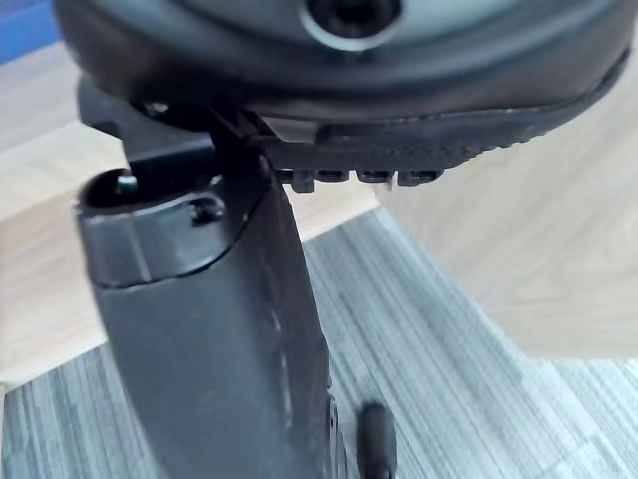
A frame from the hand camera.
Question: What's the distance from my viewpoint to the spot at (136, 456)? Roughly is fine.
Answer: The range from the camera to the spot at (136, 456) is 58 cm.

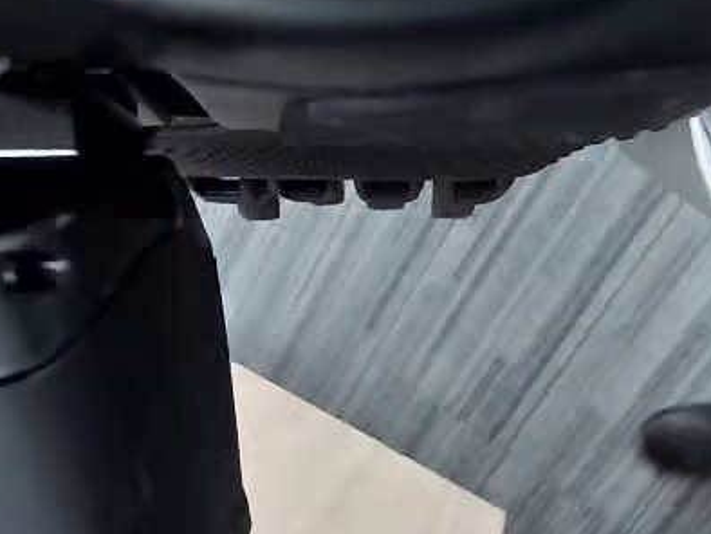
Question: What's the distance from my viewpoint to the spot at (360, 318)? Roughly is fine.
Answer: The range from the camera to the spot at (360, 318) is 65 cm.

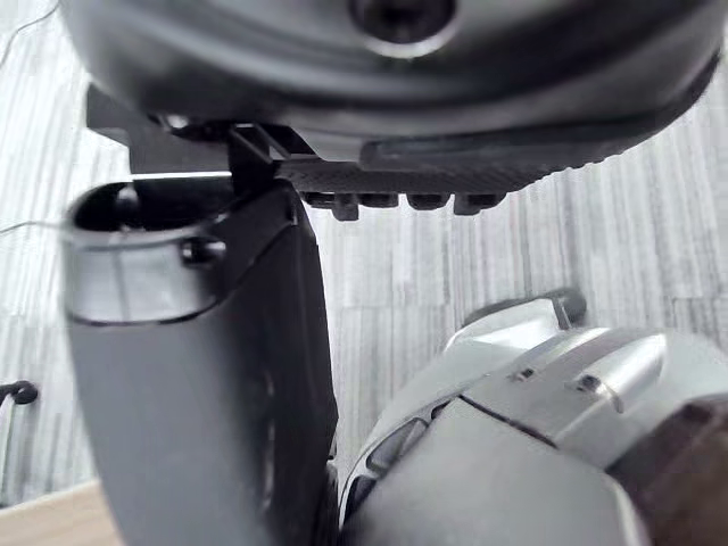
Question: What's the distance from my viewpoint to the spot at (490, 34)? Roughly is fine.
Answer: The range from the camera to the spot at (490, 34) is 4 cm.

